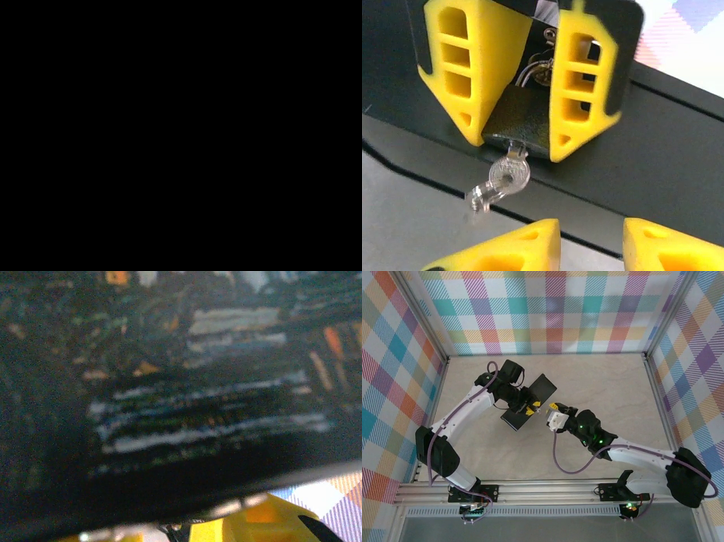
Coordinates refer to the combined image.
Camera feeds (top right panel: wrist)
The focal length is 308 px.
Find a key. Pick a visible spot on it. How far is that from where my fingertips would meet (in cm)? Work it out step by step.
Where the fingertips would meet: pixel (591, 234), depth ≈ 9.3 cm
Key: pixel (508, 176), depth ≈ 12.3 cm
Forward = object depth - fingertip depth = 12.3 - 9.3 = 3.0 cm
Right of the fingertips ≈ -3.3 cm
Down from the fingertips ≈ -1.2 cm
Distance = √(forward² + right² + down²) = √(3.0² + (-3.3)² + (-1.2)²) = 4.6 cm
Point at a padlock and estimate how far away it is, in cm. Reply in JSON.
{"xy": [527, 118], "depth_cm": 12.9}
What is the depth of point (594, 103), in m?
0.104
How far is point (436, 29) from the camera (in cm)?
10.0
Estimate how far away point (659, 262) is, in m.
0.064
